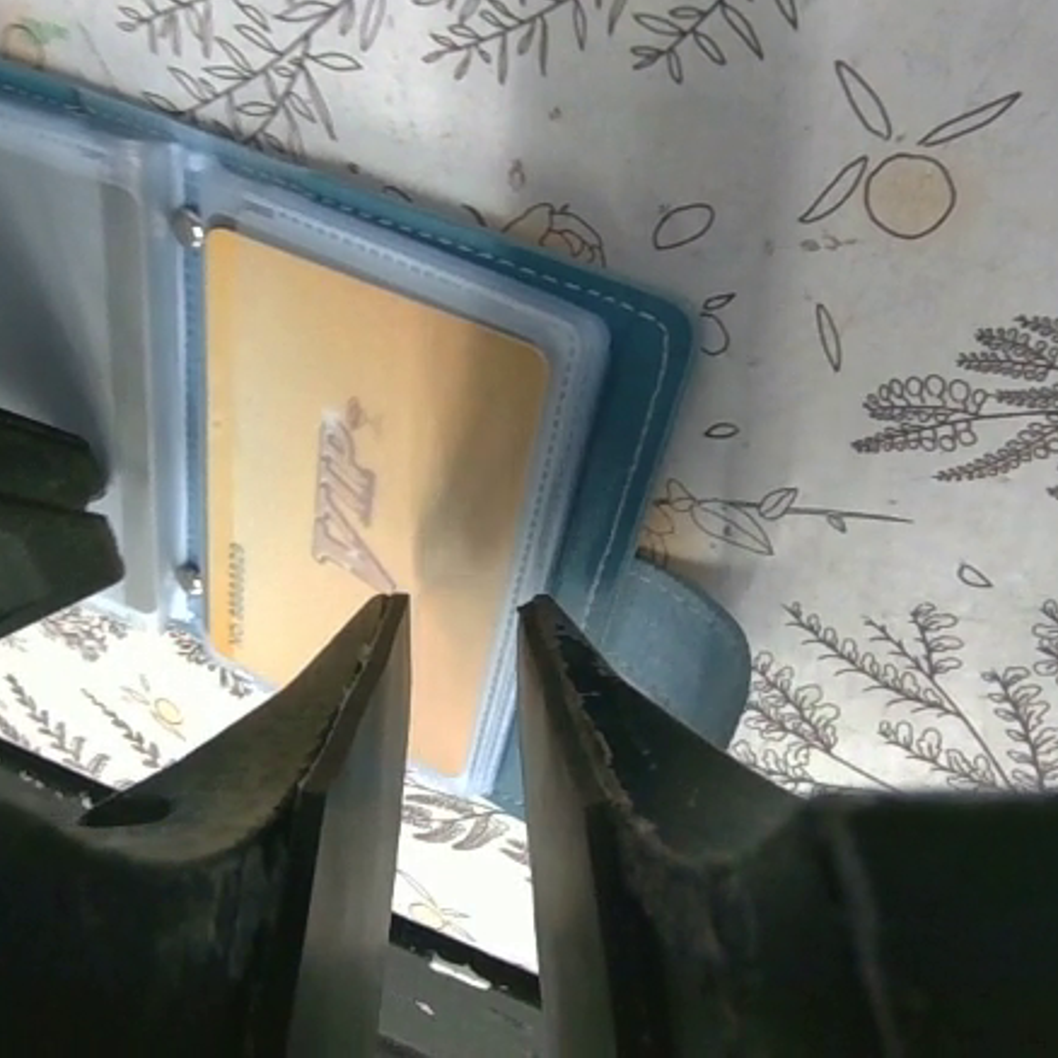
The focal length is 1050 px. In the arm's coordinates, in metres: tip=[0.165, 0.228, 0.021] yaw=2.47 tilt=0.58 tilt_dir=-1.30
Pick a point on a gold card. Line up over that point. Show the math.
Gold card: pixel (375, 399)
Where the gripper would land: (490, 585)
Offset right in the picture ≈ -0.018 m
Offset up in the picture ≈ 0.026 m
Picture right, in the arm's axes = (cos(yaw), sin(yaw)) = (cos(2.47), sin(2.47)) = (-0.783, 0.622)
Picture up, in the arm's axes = (-sin(yaw), cos(yaw)) = (-0.622, -0.783)
Move = offset right × picture right + offset up × picture up = -0.018 × (-0.783, 0.622) + 0.026 × (-0.622, -0.783) = (-0.002, -0.032) m
New position = tip + move = (0.165, 0.228) + (-0.002, -0.032) = (0.163, 0.196) m
Distance to move = √((-0.002)² + (-0.032)²) = 0.032 m
Already lined up (within 0.02 m)? 0.032 ≥ 0.02, so no
